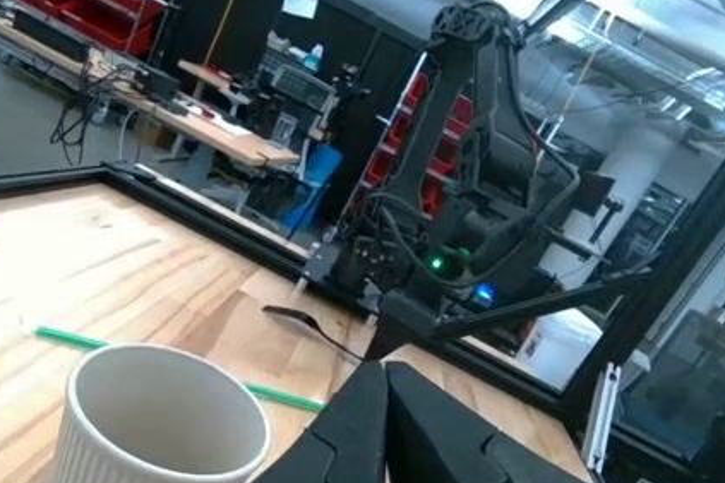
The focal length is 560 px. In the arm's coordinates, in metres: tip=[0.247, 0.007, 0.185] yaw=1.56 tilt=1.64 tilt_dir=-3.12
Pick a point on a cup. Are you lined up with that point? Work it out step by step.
Cup: pixel (165, 430)
Where the gripper would land if lowered straight down: below the image
Offset right in the image ≈ -0.042 m
Offset up in the image ≈ 0.133 m
Image right, in the arm's axes = (cos(yaw), sin(yaw)) = (cos(1.56), sin(1.56)) = (0.011, 1.000)
Image up, in the arm's axes = (-sin(yaw), cos(yaw)) = (-1.000, 0.011)
Move = offset right * image right + offset up * image up = -0.042 * (0.011, 1.000) + 0.133 * (-1.000, 0.011) = (-0.133, -0.041) m
Goal = tip + move = (0.247, 0.007) + (-0.133, -0.041) = (0.114, -0.034) m
Distance to move = sqrt((-0.133)^2 + (-0.041)^2) = 0.139 m
Lined up (within 0.02 m)? 0.139 >= 0.02, so no
